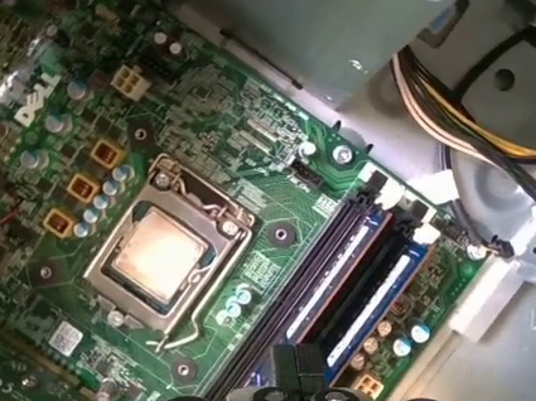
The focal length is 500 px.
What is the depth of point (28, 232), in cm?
22.0
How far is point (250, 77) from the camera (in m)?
0.21
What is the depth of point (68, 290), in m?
0.22
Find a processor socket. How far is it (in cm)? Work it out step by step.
Location: (162, 262)
Opposite edges: (130, 314), (211, 186)
Span in the image = √((211 - 130)² + (314 - 186)²) = 151 px
Real span ≈ 6.6 cm
Distance = focal length · real span / span in the image = 500 · 6.6 / 151 = 21.9 cm
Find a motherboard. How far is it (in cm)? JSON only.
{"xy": [134, 218], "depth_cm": 21.5}
